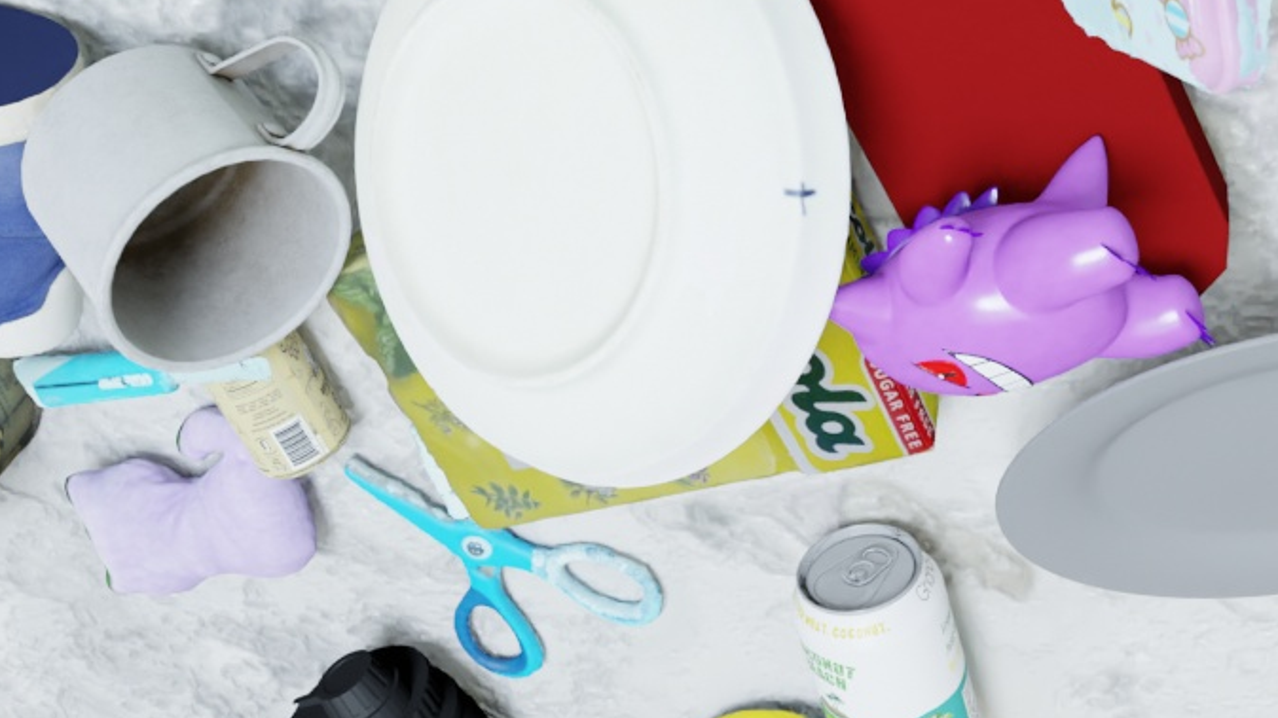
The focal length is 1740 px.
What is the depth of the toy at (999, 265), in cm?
46.8
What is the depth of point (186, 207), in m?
0.508
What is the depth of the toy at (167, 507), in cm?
68.6
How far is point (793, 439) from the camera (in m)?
0.551
